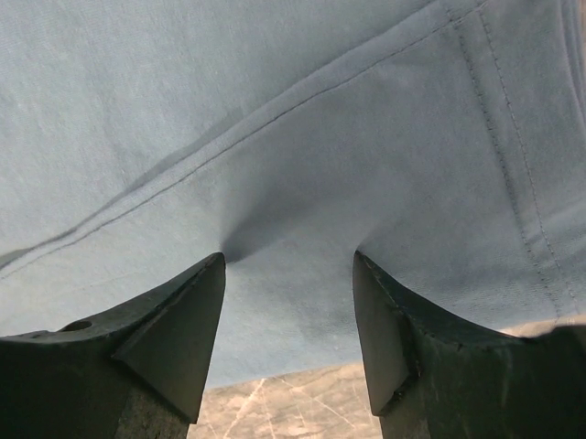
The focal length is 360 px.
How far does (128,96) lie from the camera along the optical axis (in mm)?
125

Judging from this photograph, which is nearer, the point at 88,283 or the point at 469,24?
the point at 469,24

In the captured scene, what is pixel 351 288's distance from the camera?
157mm

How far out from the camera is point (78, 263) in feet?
0.56

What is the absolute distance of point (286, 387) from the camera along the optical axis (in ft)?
0.66

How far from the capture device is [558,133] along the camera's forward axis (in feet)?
0.37

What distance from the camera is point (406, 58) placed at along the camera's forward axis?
0.354 feet

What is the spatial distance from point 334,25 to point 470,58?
41 mm

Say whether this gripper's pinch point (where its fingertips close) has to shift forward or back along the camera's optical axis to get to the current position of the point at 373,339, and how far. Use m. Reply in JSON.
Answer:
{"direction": "back", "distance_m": 0.045}

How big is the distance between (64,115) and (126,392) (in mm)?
110

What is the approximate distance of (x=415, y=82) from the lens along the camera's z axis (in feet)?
0.36

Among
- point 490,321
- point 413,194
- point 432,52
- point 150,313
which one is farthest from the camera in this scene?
point 490,321

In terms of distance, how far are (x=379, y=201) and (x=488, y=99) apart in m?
0.05

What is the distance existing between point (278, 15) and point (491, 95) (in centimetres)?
6.9

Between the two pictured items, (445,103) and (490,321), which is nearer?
(445,103)

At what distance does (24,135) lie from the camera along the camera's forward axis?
0.452 feet

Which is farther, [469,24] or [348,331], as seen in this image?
[348,331]

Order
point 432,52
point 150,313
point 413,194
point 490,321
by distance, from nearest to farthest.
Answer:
point 150,313 < point 432,52 < point 413,194 < point 490,321

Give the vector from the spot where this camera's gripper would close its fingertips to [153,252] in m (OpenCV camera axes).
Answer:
(-0.060, -0.003, 0.012)

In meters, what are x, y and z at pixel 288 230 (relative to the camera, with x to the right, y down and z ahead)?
(-0.005, 0.005, 0.146)

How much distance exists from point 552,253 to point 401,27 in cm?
10.2

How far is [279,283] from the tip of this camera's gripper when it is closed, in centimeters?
1.7

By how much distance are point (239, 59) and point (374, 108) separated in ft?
0.15

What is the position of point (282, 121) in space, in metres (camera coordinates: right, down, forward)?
(-0.006, -0.033, 0.122)

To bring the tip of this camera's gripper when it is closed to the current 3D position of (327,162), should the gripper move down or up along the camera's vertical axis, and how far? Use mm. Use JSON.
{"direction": "up", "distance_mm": 38}

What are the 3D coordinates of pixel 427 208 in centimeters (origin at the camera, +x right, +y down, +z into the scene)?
(4.7, -0.3, 13.3)

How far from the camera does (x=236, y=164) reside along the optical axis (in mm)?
133
